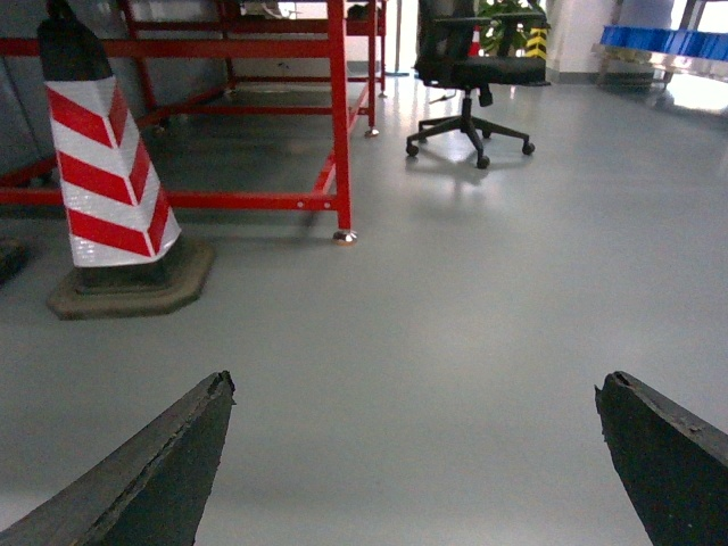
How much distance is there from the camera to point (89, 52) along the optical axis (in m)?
0.948

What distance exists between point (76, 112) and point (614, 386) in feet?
3.879

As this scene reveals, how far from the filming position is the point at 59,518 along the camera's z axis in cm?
5.9

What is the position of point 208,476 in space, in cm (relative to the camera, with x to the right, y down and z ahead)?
(-3.2, 3.8, 8.8)

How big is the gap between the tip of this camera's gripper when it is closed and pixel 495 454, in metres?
0.748

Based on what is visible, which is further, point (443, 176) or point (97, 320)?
point (443, 176)

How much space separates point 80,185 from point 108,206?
71 mm

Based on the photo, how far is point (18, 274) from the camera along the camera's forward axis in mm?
1286

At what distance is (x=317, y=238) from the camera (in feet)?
4.864

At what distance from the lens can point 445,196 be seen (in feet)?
5.924

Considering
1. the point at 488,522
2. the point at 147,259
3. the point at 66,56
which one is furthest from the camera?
the point at 147,259

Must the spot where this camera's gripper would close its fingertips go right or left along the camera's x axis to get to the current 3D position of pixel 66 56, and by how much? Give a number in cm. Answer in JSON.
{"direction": "left", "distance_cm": 63.6}

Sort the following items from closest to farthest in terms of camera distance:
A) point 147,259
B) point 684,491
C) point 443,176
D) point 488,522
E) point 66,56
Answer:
point 684,491, point 488,522, point 66,56, point 147,259, point 443,176

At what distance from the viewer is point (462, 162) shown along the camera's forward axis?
221.5cm

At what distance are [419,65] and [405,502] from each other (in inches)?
78.20

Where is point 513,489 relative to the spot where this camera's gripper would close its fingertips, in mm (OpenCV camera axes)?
(215, 304, 613)

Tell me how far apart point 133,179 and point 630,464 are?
1.191 metres

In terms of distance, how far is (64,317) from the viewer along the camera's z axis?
1.091 metres

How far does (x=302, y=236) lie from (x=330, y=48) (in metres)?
0.575

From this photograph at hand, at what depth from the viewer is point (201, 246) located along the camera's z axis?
1356 millimetres

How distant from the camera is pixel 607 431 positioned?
0.096 m

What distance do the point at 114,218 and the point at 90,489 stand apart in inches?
46.18

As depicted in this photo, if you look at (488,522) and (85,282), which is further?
(85,282)

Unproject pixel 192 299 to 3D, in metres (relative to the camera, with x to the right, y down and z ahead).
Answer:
(-0.456, 0.044, 1.162)

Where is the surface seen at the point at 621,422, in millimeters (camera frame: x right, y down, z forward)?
(51, 28, 92)

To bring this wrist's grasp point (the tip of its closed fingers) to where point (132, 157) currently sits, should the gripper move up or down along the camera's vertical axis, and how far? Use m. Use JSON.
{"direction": "up", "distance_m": 0.321}
